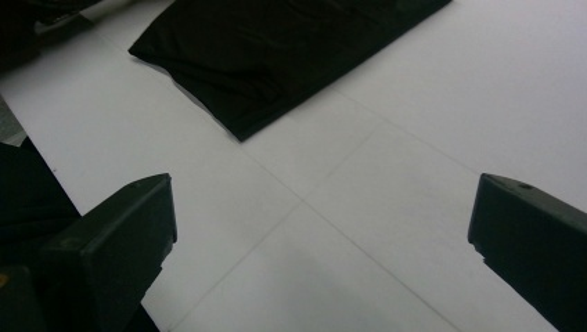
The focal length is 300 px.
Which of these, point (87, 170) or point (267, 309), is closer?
point (267, 309)

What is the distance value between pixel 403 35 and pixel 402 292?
0.232 metres

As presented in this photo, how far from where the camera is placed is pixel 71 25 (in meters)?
0.326

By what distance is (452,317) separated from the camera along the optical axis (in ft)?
0.513

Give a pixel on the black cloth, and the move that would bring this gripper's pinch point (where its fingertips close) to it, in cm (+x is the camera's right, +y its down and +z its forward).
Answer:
[277,47], offset (-2.2, -11.0, 15.1)

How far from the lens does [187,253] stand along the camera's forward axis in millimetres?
182

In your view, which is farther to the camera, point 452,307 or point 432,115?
point 432,115

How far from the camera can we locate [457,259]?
0.172 m

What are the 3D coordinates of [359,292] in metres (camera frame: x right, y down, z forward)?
(0.036, 0.070, 0.165)

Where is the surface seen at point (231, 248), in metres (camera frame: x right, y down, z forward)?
(-0.037, 0.050, 0.183)

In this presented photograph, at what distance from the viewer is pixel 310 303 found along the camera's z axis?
0.164 meters

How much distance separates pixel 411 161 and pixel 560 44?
193 mm

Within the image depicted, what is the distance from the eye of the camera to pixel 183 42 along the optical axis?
0.277 metres

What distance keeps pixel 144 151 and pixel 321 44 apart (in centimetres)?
16.8

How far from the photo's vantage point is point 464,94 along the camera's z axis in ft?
0.785

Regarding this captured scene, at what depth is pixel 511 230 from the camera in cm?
7.8

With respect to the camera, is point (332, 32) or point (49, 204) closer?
point (49, 204)

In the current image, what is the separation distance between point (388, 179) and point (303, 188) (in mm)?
57
